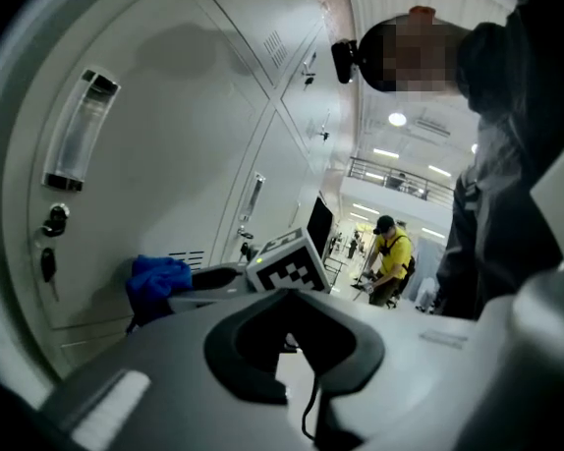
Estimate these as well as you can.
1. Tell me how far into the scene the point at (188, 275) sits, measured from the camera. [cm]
16.0 cm
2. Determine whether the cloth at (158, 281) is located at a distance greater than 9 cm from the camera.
yes
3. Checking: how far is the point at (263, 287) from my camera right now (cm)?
12.7 cm
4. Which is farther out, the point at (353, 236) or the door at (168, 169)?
the point at (353, 236)
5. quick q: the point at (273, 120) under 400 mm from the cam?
yes
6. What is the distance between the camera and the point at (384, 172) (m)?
3.763 m
